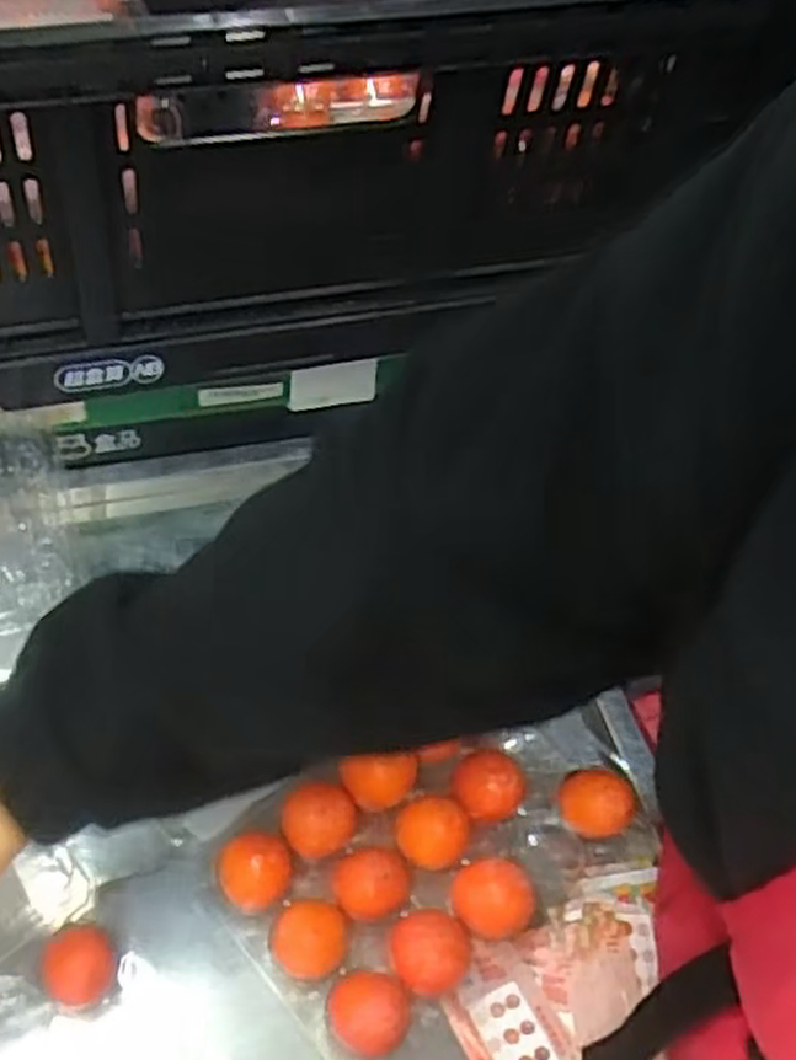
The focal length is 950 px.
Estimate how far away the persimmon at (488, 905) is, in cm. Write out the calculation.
Endpoints: (449, 899), (536, 899)
Real size ~ 4.7 cm
Apparent size = 536 - 449 = 87 px
Distance from the camera = focal length * real size / apparent size = 950 * 4.7 / 87 = 51.3 cm
